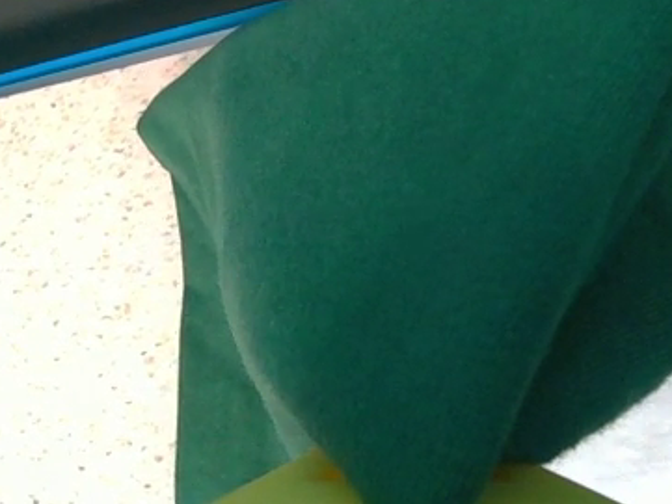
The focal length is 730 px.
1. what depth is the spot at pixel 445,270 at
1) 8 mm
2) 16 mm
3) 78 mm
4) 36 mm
3) 78 mm
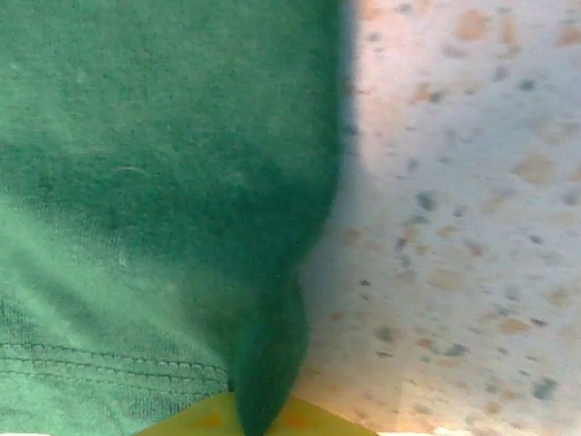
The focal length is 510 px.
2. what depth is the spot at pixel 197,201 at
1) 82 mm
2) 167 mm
1) 82 mm
